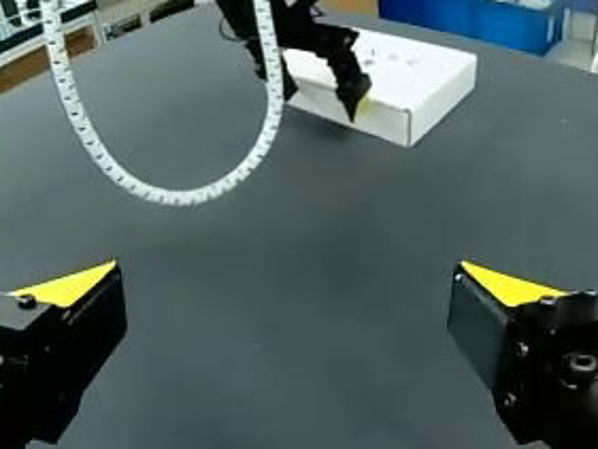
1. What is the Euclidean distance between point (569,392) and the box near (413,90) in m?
0.381 m
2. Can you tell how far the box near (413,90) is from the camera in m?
0.403 m
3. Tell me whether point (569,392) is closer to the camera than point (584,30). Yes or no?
yes
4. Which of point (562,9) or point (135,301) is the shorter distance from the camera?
point (135,301)
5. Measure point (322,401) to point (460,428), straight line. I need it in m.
0.078 m
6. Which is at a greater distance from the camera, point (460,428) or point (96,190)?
point (96,190)
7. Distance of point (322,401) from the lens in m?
0.243 m
